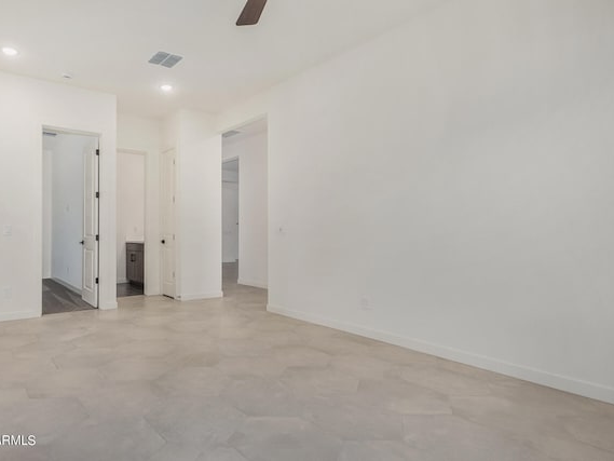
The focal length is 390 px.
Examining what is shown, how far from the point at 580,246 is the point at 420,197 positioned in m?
1.32

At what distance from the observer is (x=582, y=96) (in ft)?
8.77

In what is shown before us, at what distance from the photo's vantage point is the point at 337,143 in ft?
14.7

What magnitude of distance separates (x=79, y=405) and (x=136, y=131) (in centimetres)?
530

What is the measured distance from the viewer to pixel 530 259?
2.89 m

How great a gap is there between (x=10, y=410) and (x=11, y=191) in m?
3.48

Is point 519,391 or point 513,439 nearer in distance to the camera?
point 513,439

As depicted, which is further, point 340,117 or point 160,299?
point 160,299

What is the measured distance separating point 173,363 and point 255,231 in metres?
5.01

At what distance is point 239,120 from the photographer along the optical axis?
604cm

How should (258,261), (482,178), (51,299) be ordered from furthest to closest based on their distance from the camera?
(258,261) > (51,299) > (482,178)

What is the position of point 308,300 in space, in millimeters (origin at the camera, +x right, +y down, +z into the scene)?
(13, 860, 4840)

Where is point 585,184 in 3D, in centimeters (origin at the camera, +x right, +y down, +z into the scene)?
(187, -31, 266)

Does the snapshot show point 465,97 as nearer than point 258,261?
Yes

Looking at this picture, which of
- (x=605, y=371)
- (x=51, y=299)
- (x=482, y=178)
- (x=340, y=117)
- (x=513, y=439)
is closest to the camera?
(x=513, y=439)

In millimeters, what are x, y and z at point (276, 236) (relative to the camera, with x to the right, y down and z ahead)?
(-410, 88, 5350)

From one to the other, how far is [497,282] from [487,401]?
3.05 feet

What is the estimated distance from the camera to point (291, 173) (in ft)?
16.8

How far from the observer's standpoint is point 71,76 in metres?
4.93

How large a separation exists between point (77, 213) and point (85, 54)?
142 inches

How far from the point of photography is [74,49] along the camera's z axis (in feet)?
13.8

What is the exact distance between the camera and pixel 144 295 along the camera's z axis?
22.4ft

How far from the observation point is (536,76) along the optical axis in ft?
9.44
